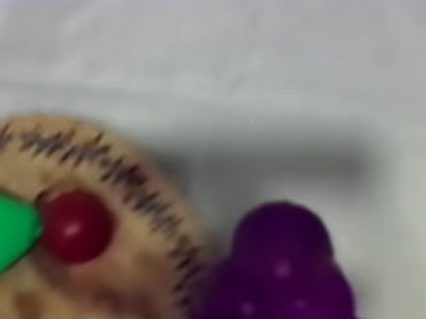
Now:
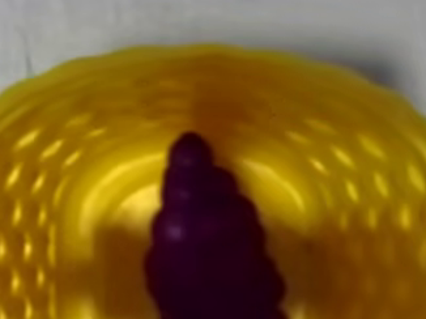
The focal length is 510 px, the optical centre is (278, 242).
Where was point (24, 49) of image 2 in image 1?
out of view
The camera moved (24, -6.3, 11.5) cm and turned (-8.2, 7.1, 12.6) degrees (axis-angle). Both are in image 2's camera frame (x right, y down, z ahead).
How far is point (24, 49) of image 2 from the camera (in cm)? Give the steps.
Same point in image 1: out of view, so can't triangulate
Depth by eye ≈ 23.2 cm
